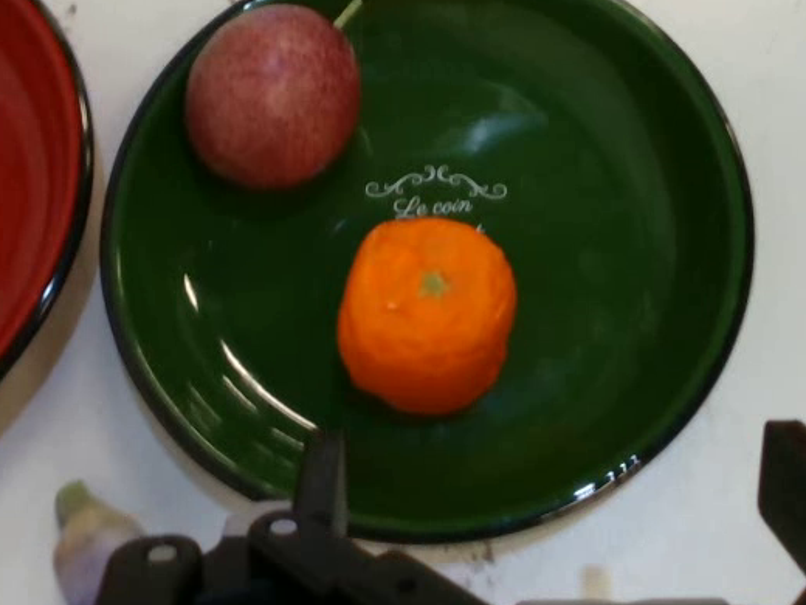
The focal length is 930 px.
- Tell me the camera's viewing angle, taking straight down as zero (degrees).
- Approx. 19°
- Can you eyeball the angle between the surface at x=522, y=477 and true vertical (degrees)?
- Approx. 39°
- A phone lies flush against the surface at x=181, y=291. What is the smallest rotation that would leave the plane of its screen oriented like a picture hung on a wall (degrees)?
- Approx. 46°
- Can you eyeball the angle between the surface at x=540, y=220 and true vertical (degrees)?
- Approx. 89°
